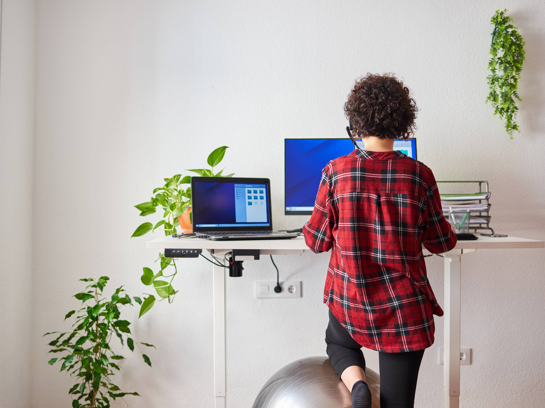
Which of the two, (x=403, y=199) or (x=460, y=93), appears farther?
(x=460, y=93)

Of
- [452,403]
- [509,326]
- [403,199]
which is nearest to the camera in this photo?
[403,199]

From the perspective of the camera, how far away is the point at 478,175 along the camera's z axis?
6.26 ft

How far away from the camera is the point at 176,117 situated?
1953mm

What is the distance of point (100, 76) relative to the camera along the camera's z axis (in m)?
1.96

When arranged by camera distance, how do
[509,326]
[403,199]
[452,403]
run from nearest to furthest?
[403,199], [452,403], [509,326]

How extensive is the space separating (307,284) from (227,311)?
44 cm

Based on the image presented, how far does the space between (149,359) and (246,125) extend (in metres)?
1.27

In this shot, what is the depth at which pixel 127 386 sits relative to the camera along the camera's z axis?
193 cm

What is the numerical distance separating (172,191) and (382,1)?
145 cm

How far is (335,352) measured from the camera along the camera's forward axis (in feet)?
3.99

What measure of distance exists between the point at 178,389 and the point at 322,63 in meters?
1.85

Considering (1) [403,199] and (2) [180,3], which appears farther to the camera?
(2) [180,3]

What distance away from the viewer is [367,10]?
192 cm

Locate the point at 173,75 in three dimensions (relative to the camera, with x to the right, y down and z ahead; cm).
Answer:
(-52, -68, 196)

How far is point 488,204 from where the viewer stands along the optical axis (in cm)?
155

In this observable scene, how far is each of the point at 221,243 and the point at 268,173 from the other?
0.66 metres

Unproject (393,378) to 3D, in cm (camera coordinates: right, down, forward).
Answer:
(35, 50, 106)

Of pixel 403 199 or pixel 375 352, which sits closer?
pixel 403 199

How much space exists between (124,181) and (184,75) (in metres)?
0.64

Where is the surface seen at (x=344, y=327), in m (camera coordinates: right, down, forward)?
(0.22, 0.38, 1.13)

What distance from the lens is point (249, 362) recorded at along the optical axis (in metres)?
1.92

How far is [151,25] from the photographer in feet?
6.43
